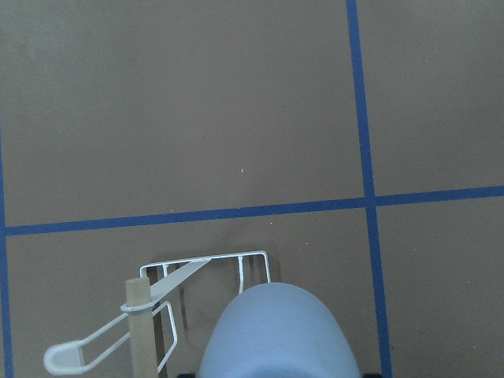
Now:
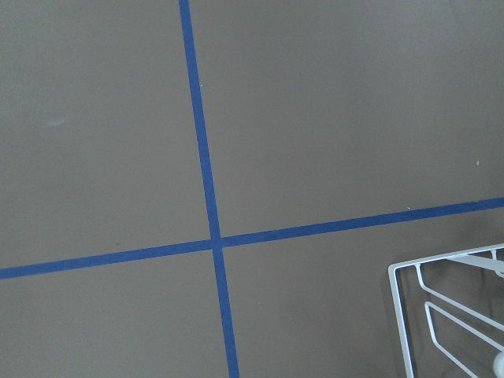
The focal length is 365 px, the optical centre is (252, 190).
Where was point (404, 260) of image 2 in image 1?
[160, 260]
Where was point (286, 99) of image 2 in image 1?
[70, 104]
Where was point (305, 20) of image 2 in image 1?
[92, 31]
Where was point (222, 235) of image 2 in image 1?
[6, 225]
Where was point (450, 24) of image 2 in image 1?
[227, 33]
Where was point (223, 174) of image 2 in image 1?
[11, 170]
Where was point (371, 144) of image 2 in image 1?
[142, 148]
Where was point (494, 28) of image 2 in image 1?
[272, 37]
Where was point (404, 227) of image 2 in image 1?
[166, 228]
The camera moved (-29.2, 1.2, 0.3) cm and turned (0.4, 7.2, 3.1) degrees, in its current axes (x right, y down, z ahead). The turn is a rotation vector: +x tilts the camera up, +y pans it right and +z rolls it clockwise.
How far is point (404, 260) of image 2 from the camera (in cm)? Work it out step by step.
Match in image 1: (160, 260)
Lens distortion: small
Corrected for the turn = (160, 260) rotated by (-0.4, -7.2, -3.1) degrees = (113, 272)
Parallax in x = 113 - 404 = -291 px
Pixels from centre = 113 - 252 = -139 px
Depth = (focal length * move right - pixels from centre * move ahead) / parallax = (365 * (-29.2) - (-139) * 0.3) / (-291) = (-10658 - (-41.7)) / (-291) = -10616.3 / (-291) = 36.5 cm
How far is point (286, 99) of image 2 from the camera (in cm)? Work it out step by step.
Match in image 1: (70, 104)
Lens distortion: small
Corrected for the turn = (70, 104) rotated by (-0.4, -7.2, -3.1) degrees = (4, 112)
Parallax in x = 4 - 286 = -282 px
Pixels from centre = 4 - 252 = -248 px
Depth = (focal length * move right - pixels from centre * move ahead) / parallax = (365 * (-29.2) - (-248) * 0.3) / (-282) = (-10658 - (-74.4)) / (-282) = -10583.6 / (-282) = 37.5 cm
